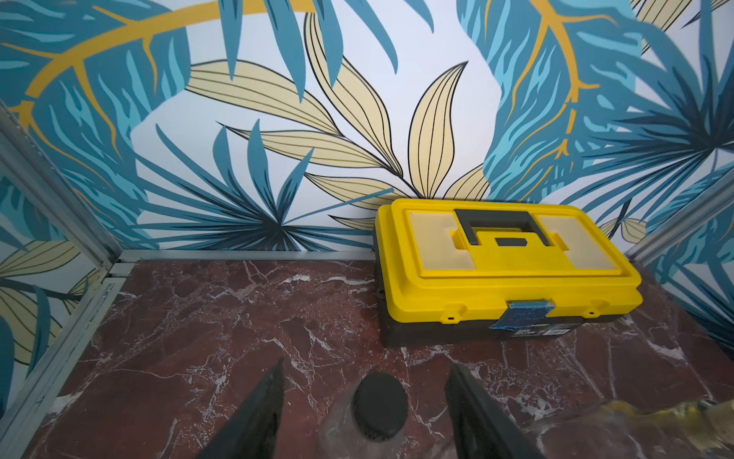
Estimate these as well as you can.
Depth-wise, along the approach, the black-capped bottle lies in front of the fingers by 2 centimetres.
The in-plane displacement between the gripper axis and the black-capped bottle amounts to 1 centimetre to the right and 5 centimetres down.
